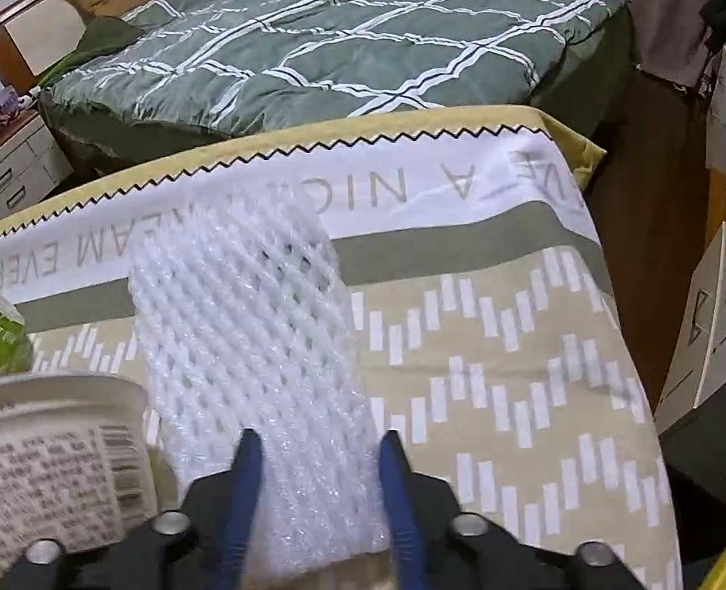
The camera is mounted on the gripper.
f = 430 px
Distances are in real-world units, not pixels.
est. distance pixel column 130, row 51 to pixel column 519, row 503	164 centimetres
est. distance pixel column 201, row 196 to pixel column 428, row 531	18 centimetres
est. distance pixel column 351, row 234 to pixel column 57, row 348	15 centimetres
